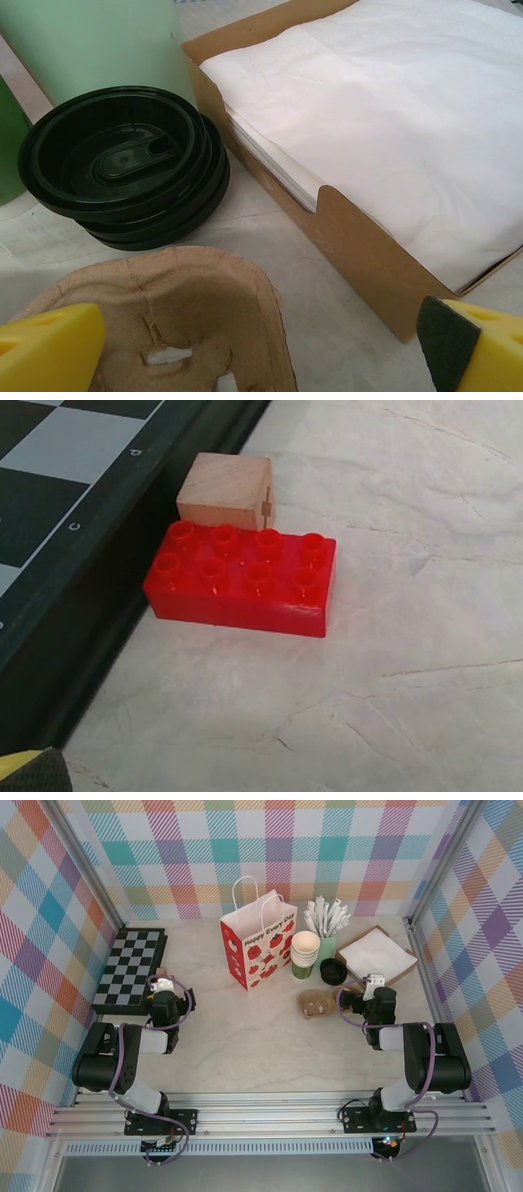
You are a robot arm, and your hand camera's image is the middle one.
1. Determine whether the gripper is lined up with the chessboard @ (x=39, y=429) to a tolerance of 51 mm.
No.
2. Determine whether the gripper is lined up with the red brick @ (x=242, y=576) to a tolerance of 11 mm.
No.
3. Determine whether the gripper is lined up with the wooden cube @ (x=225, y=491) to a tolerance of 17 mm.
No.
